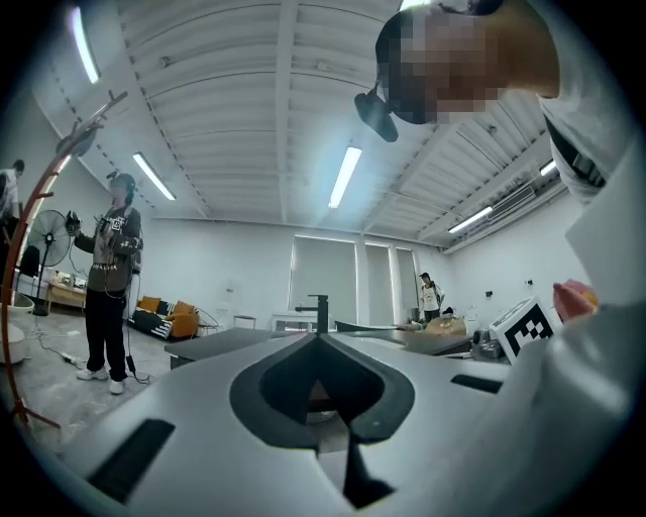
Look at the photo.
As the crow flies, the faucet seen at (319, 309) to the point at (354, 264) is 3.1 meters.
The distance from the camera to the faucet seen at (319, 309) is 0.7 meters.
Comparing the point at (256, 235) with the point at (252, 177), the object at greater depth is the point at (256, 235).
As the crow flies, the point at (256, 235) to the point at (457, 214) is 4.5 meters.
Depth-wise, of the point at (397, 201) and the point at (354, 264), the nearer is the point at (397, 201).
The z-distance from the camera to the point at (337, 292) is 3.4 meters.
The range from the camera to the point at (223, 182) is 2.3 meters.
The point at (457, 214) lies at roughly 2.5 meters from the camera.
